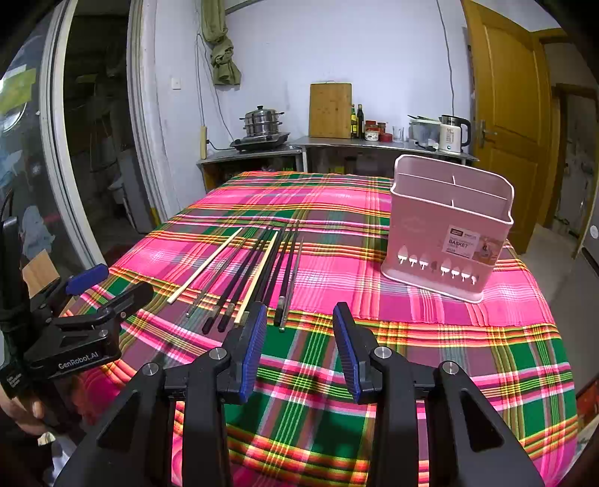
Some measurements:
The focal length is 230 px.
<question>Find out if the pale chopstick at x=257, y=275 is farther than 0.4 meters from the camera</question>
<answer>no</answer>
<question>ok so the pink utensil basket at x=449, y=229 and the spot at pixel x=156, y=287, which one is further away from the camera in this shot</question>
<answer>the spot at pixel x=156, y=287</answer>
<question>distance from camera to the spot at pixel x=481, y=360? A rough figure will do.</question>
<answer>0.15 meters</answer>
<question>I need to know if the spot at pixel x=280, y=303 is closer than 0.2 meters to the camera.</question>
<answer>no</answer>
<question>Is the spot at pixel x=239, y=103 farther from the camera than the spot at pixel x=163, y=199?</question>
<answer>yes</answer>
